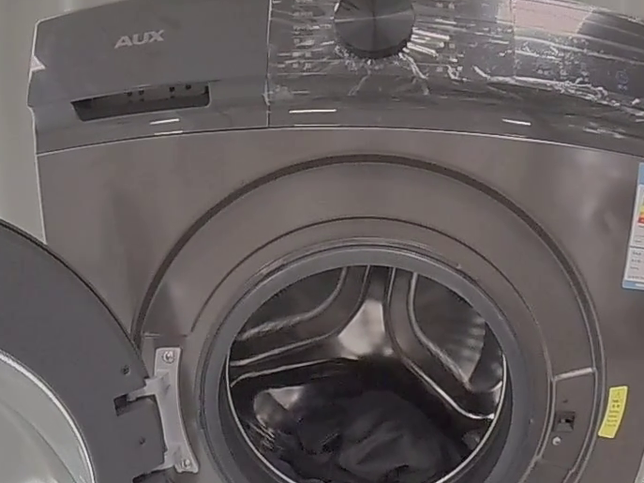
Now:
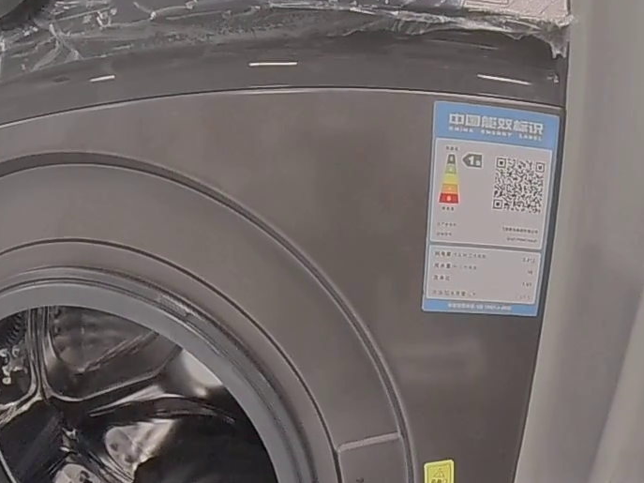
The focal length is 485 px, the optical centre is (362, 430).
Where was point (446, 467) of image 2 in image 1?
[623, 391]
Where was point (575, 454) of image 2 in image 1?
hidden
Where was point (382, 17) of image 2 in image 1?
[621, 110]
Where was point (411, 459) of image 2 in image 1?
[600, 385]
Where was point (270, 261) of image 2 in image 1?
[534, 249]
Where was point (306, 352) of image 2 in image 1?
[545, 310]
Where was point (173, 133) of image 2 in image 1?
[486, 158]
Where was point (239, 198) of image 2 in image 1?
[523, 207]
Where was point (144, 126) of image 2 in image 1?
[467, 150]
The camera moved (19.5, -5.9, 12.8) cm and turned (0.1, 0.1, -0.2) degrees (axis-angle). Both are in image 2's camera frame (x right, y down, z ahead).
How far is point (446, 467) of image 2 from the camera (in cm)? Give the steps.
Match in image 1: (623, 391)
Lens distortion: too large to triangulate
Estimated depth ≈ 30.4 cm
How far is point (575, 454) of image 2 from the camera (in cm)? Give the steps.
Match in image 1: hidden, so can't triangulate
Estimated depth ≈ 95.2 cm
